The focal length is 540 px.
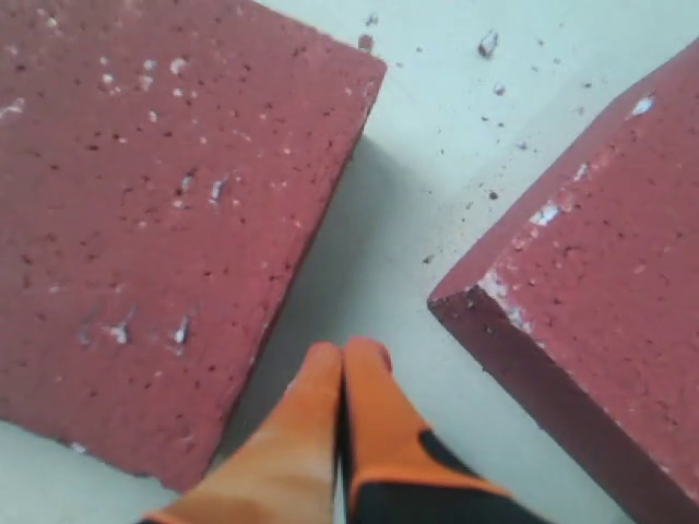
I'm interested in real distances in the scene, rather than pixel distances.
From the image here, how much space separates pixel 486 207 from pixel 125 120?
123 mm

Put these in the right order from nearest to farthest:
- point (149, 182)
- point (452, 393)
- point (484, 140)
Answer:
point (149, 182)
point (452, 393)
point (484, 140)

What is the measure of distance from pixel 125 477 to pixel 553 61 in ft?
0.683

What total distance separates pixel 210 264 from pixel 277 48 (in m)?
0.059

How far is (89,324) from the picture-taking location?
0.119 meters

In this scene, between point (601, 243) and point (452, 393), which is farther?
point (452, 393)

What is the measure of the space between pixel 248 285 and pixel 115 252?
3.1 centimetres

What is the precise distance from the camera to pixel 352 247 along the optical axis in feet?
0.602

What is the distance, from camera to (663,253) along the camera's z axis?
0.147 meters

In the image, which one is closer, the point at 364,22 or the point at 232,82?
the point at 232,82

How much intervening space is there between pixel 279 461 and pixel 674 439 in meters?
0.112

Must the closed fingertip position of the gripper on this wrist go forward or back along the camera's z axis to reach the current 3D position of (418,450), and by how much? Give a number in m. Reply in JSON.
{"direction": "back", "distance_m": 0.044}

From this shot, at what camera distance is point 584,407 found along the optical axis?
0.140 meters

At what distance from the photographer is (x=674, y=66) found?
16.8cm

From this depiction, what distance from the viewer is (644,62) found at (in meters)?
0.220

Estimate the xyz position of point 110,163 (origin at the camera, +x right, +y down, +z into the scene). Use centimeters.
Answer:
(-5.6, -1.8, 12.7)

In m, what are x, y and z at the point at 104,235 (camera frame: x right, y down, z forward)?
(-0.055, -0.001, 0.123)

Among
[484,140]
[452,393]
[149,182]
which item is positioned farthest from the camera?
[484,140]

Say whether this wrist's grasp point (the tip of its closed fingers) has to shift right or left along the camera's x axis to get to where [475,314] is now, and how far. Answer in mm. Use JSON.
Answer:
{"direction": "right", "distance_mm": 36}

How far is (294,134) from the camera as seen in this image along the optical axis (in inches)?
5.37

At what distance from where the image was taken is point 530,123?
0.675 ft

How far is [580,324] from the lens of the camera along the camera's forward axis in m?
0.138

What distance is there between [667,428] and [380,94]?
13.7cm

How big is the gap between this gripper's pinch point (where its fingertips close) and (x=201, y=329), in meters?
0.035

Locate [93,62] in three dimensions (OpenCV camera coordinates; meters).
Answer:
(-0.062, -0.043, 0.132)

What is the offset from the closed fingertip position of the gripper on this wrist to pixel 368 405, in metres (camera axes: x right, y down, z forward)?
(0.004, -0.005, -0.032)

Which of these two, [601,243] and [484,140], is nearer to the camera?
[601,243]
